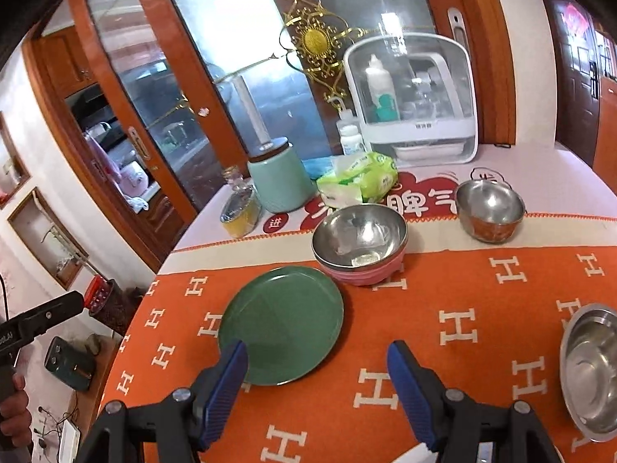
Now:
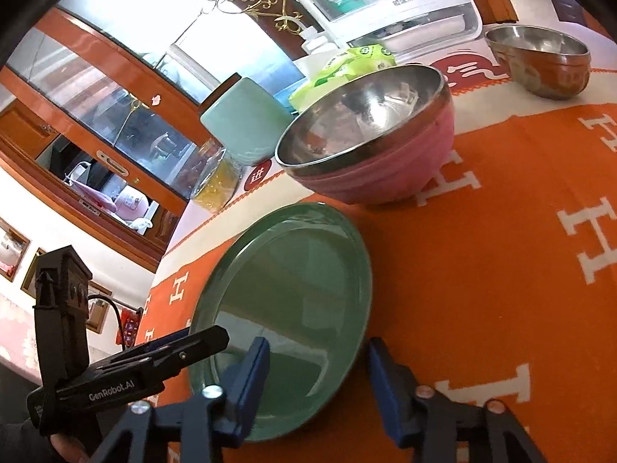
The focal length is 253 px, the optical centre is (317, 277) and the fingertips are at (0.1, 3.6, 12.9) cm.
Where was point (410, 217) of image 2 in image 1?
[366, 294]
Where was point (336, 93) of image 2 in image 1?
[349, 210]
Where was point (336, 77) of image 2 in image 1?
[353, 183]
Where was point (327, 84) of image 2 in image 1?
[347, 188]
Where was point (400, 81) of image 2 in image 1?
[387, 219]
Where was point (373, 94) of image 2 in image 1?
[370, 220]
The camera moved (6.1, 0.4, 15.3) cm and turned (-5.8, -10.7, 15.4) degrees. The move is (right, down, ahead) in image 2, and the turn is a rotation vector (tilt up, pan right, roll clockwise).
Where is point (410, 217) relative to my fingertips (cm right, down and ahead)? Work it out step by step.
In image 1: (366, 294)
Lens distortion: too large to triangulate
Estimated depth: about 14.9 cm
Right of the camera: about 5.9 cm
Down from the camera: about -3.8 cm
Offset = (right, down, depth) - fingertips = (5.9, -3.8, 14.9) - (0.1, 3.6, 12.9) = (5.8, -7.4, 2.0) cm
Between the fingers? no
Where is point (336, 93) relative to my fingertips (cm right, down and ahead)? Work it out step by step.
In image 1: (349, 210)
Lens distortion: too large to triangulate
Estimated depth: about 16.1 cm
Right of the camera: about 1.5 cm
Down from the camera: about -14.5 cm
Offset = (right, down, depth) - fingertips = (1.5, -14.5, 16.1) - (0.1, 3.6, 12.9) = (1.4, -18.1, 3.2) cm
Between the fingers? no
